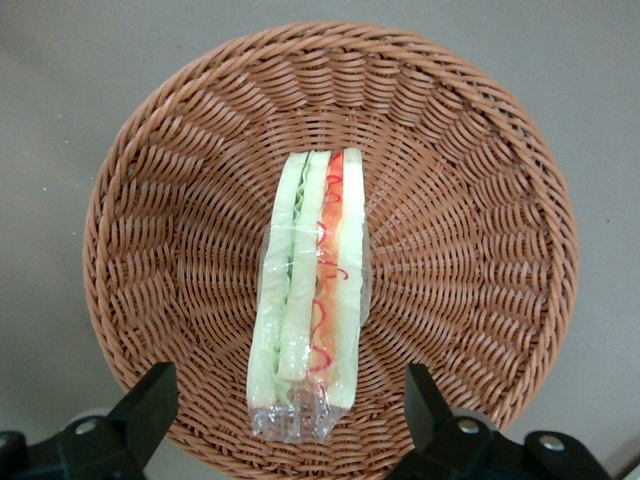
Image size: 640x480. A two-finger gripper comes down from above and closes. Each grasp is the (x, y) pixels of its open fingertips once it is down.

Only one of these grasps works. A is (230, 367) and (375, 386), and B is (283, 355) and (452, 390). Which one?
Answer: A

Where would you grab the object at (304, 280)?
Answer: [[222, 303], [392, 346]]

